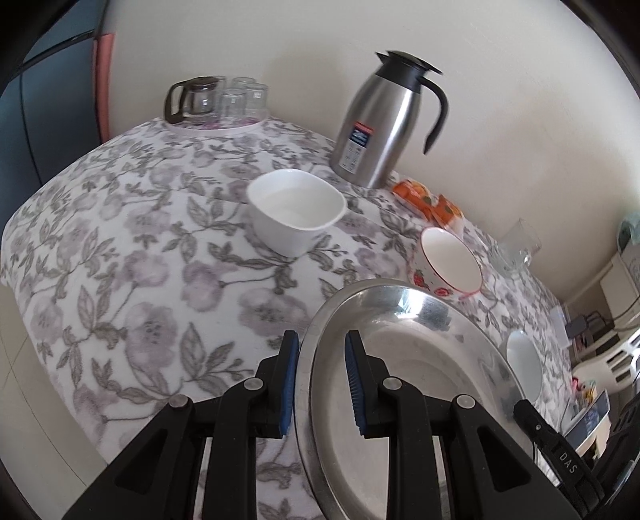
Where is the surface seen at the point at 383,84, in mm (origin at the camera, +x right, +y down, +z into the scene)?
(107, -316, 306)

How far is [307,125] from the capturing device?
56.4 centimetres

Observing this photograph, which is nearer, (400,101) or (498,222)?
(400,101)

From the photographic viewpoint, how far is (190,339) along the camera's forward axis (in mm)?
210

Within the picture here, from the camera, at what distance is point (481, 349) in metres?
0.155

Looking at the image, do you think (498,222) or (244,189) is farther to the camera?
(498,222)

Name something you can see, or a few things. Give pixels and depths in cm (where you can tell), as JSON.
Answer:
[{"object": "table", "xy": [131, 260], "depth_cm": 23.2}, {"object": "steel plate", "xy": [440, 373]}]

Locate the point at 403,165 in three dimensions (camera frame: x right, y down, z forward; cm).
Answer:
(21.0, -27.4, 54.3)

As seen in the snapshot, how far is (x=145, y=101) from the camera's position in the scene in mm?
635

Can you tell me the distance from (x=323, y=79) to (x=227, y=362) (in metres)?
0.624

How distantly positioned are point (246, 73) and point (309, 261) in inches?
24.30

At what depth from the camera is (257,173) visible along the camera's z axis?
0.384 m

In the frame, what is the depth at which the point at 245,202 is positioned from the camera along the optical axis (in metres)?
0.332

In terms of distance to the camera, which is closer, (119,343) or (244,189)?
(119,343)

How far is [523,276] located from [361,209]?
47.8 centimetres

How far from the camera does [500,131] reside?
36.9cm

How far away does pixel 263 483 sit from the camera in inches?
5.93

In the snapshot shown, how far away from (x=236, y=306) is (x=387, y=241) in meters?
0.243
